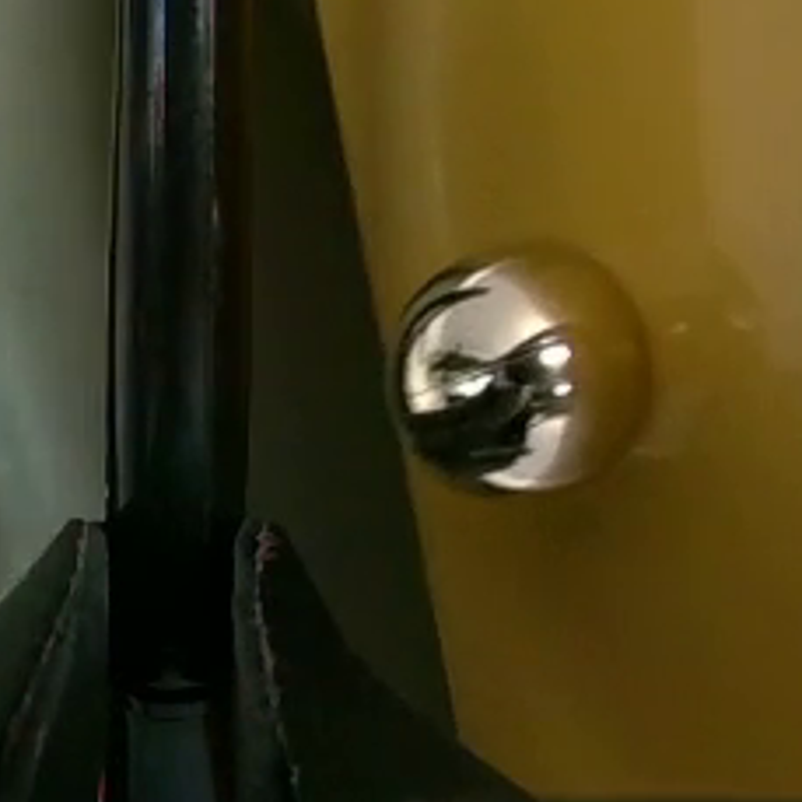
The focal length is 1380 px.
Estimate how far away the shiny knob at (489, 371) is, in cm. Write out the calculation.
Real size ≈ 2.2 cm
Edge pixels: (393, 371), (649, 371)
Size in the image = 649 - 393 = 256 px
Distance = focal length · real size / size in the image = 1380 · 2.2 / 256 = 11.9 cm
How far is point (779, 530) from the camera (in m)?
0.106
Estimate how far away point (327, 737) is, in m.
0.088
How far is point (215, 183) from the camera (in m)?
0.133
